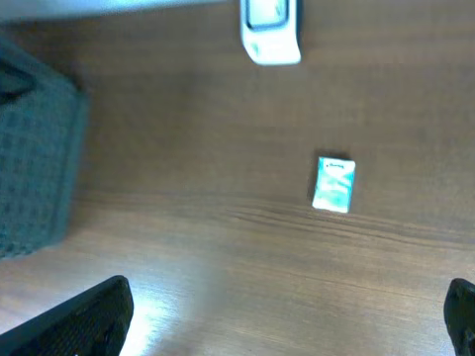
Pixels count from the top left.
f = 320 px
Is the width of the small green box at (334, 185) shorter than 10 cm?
Yes
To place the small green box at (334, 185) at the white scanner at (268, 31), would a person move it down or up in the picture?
Up
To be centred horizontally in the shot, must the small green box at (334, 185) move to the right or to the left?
Left
